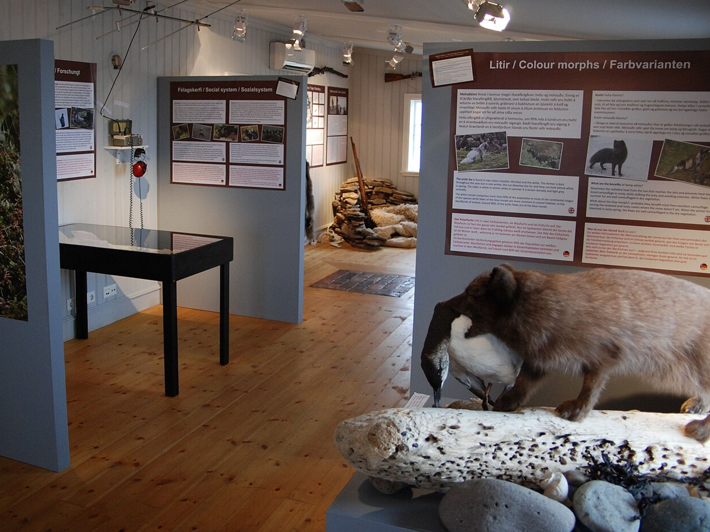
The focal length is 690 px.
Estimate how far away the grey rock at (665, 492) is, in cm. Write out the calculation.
Edge pixels: (634, 494), (689, 492)
Real span ≈ 13.6 cm
Span in pixels = √((689 - 634)² + (494 - 492)²) = 55 px
Depth = focal length · real span / span in pixels = 690 · 13.6 / 55 = 170.6 cm
